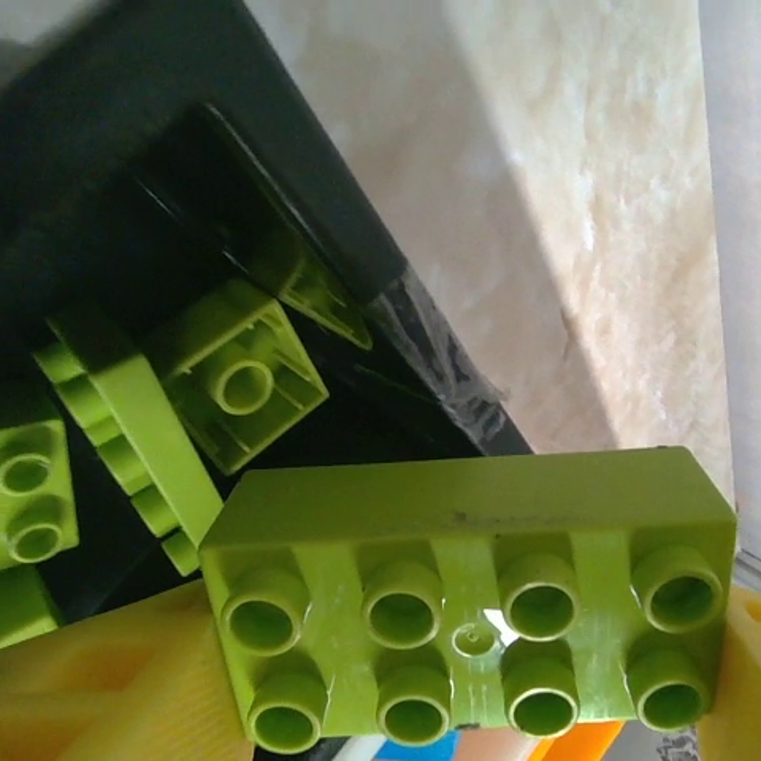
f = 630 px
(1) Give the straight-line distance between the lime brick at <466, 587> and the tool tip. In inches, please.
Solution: 0.8 in from the fingertips.
